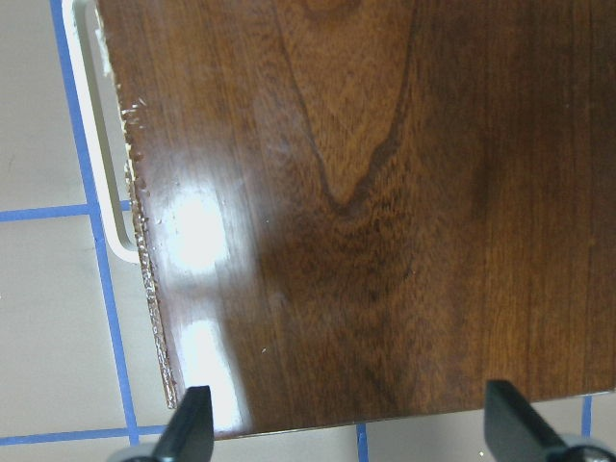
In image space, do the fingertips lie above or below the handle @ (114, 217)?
below
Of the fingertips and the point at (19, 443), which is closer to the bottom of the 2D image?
the point at (19, 443)
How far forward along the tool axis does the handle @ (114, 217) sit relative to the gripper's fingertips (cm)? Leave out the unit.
13.3
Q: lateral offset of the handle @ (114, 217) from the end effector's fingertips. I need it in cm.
left: 14.0
